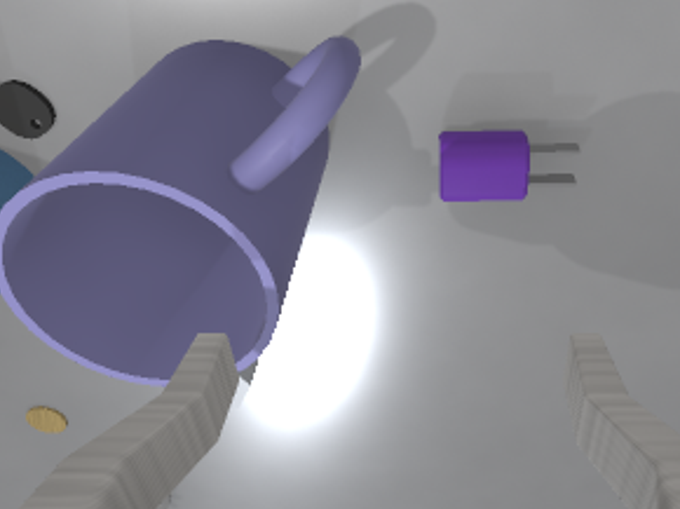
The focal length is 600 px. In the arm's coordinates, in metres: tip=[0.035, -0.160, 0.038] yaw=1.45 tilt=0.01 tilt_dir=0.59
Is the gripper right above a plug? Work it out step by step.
Plug: at (493, 165)
Going straight down, the gripper lands at: (413, 143)
Error right in the picture ≈ 0.028 m
Error up in the picture ≈ 0.001 m
Picture right, in the arm's axes = (cos(yaw), sin(yaw)) = (cos(1.45), sin(1.45)) = (0.121, 0.993)
Picture up, in the arm's axes = (-sin(yaw), cos(yaw)) = (-0.993, 0.121)
Move = error right × picture right + error up × picture up = 0.028 × (0.121, 0.993) + 0.001 × (-0.993, 0.121) = (0.002, 0.028) m
New position = tip + move = (0.035, -0.160) + (0.002, 0.028) = (0.037, -0.132) m
Length of the move = √(0.002² + 0.028²) = 0.028 m
Lined up (within 0.02 m)? 0.028 ≥ 0.02, so no
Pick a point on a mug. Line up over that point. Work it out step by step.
Mug: at (153, 252)
Going straight down, the gripper lands at: (413, 143)
Error right in the picture ≈ -0.089 m
Error up in the picture ≈ -0.020 m
Picture right, in the arm's axes = (cos(yaw), sin(yaw)) = (cos(1.45), sin(1.45)) = (0.121, 0.993)
Picture up, in the arm's axes = (-sin(yaw), cos(yaw)) = (-0.993, 0.121)
Move = error right × picture right + error up × picture up = -0.089 × (0.121, 0.993) + (-0.020) × (-0.993, 0.121) = (0.009, -0.091) m
New position = tip + move = (0.035, -0.160) + (0.009, -0.091) = (0.044, -0.251) m
Length of the move = √(0.009² + (-0.091)²) = 0.091 m
Lined up before moving (within 0.02 m)? 0.091 ≥ 0.02, so no
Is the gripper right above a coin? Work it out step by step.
Coin: at (45, 418)
Going straight down, the gripper lands at: (413, 143)
Error right in the picture ≈ -0.202 m
Error up in the picture ≈ -0.161 m
Picture right, in the arm's axes = (cos(yaw), sin(yaw)) = (cos(1.45), sin(1.45)) = (0.121, 0.993)
Picture up, in the arm's axes = (-sin(yaw), cos(yaw)) = (-0.993, 0.121)
Move = error right × picture right + error up × picture up = -0.202 × (0.121, 0.993) + (-0.161) × (-0.993, 0.121) = (0.135, -0.220) m
New position = tip + move = (0.035, -0.160) + (0.135, -0.220) = (0.170, -0.380) m
Length of the move = √(0.135² + (-0.220)²) = 0.258 m
Lined up (within 0.02 m)? 0.258 ≥ 0.02, so no
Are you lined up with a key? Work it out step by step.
Key: at (5, 97)
Going straight down, the gripper lands at: (413, 143)
Error right in the picture ≈ -0.147 m
Error up in the picture ≈ 0.021 m
Picture right, in the arm's axes = (cos(yaw), sin(yaw)) = (cos(1.45), sin(1.45)) = (0.121, 0.993)
Picture up, in the arm's axes = (-sin(yaw), cos(yaw)) = (-0.993, 0.121)
Move = error right × picture right + error up × picture up = -0.147 × (0.121, 0.993) + 0.021 × (-0.993, 0.121) = (-0.039, -0.143) m
New position = tip + move = (0.035, -0.160) + (-0.039, -0.143) = (-0.004, -0.303) m
Length of the move = √((-0.039)² + (-0.143)²) = 0.148 m
Lined up (within 0.02 m)? 0.148 ≥ 0.02, so no
